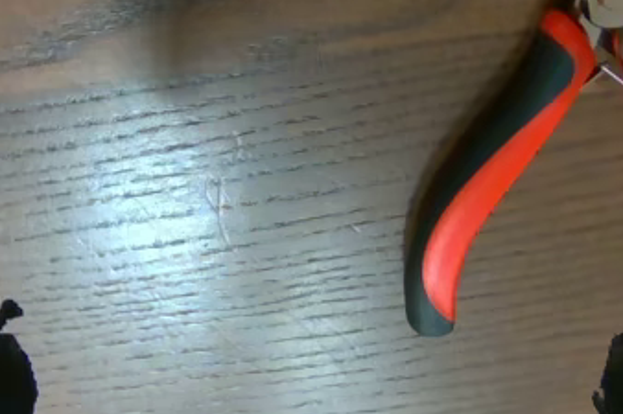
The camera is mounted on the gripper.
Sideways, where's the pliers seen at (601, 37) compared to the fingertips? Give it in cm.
5.7 centimeters to the right.
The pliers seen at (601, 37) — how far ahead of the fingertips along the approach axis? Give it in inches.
1.8 inches.
